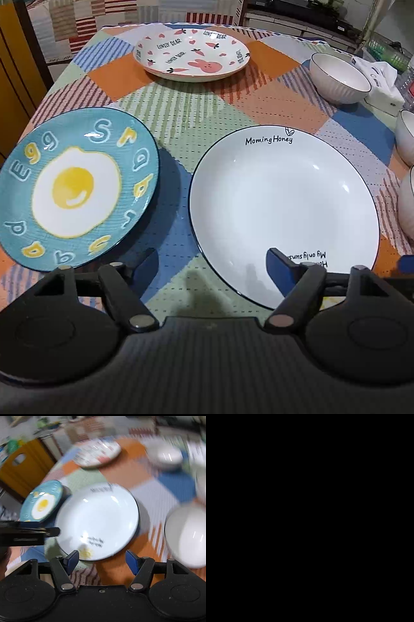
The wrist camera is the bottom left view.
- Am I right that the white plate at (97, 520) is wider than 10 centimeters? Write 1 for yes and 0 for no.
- 1
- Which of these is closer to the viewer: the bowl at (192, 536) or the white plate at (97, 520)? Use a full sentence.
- Of the bowl at (192, 536) and the white plate at (97, 520), the camera is closer to the bowl.
